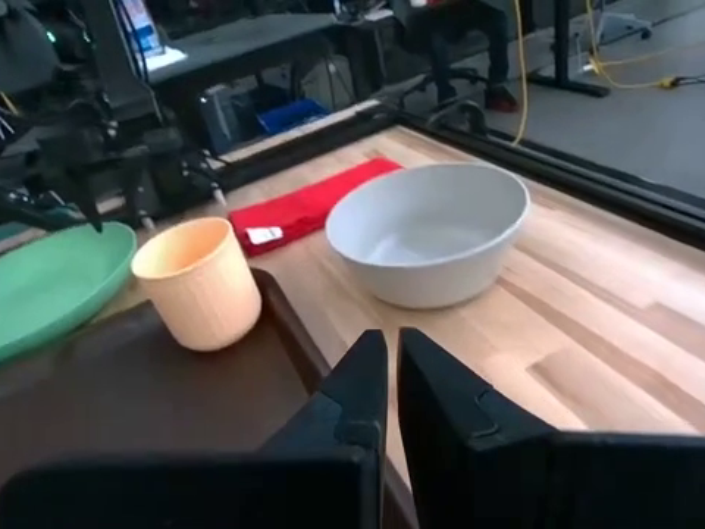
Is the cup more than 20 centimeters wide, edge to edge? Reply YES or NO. NO
